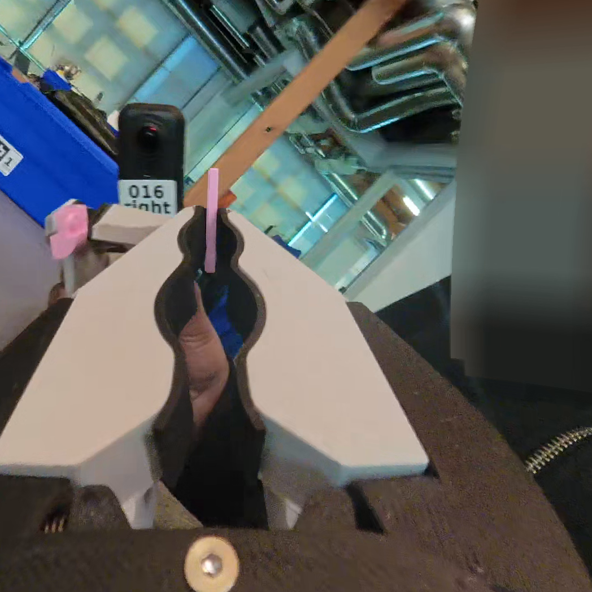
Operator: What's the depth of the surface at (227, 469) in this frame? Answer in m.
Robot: Its depth is about 0.311 metres.
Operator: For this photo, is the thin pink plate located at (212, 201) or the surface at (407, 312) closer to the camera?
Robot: The thin pink plate located at (212, 201) is closest.
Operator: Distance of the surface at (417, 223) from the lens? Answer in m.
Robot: It's roughly 3.284 metres from the lens.
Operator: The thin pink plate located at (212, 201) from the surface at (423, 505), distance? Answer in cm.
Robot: It comes to 9.5 centimetres.
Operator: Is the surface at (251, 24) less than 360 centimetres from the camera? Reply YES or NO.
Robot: NO.
